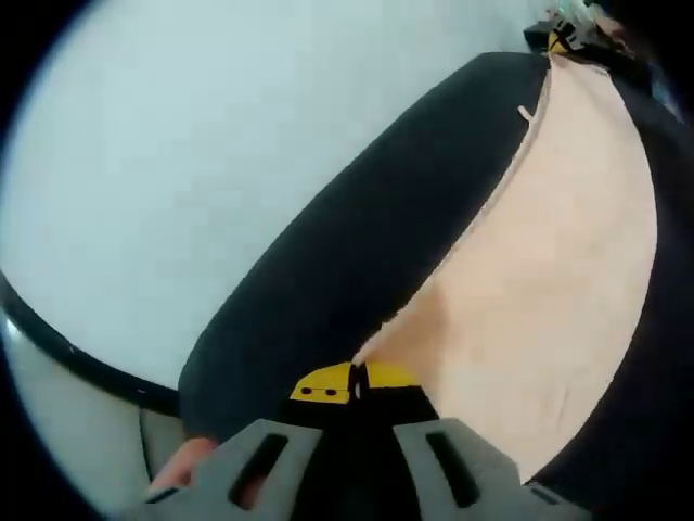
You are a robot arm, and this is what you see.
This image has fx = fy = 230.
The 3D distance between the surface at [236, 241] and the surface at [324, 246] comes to 0.151 m.
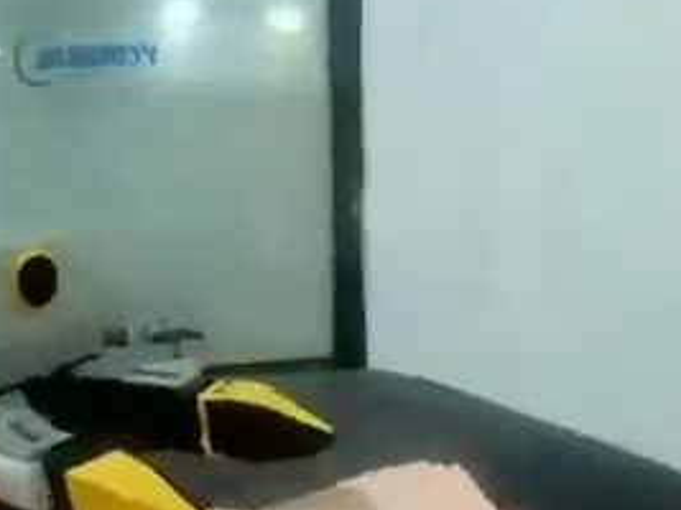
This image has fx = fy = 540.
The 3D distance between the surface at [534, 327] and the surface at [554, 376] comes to 0.057 m.
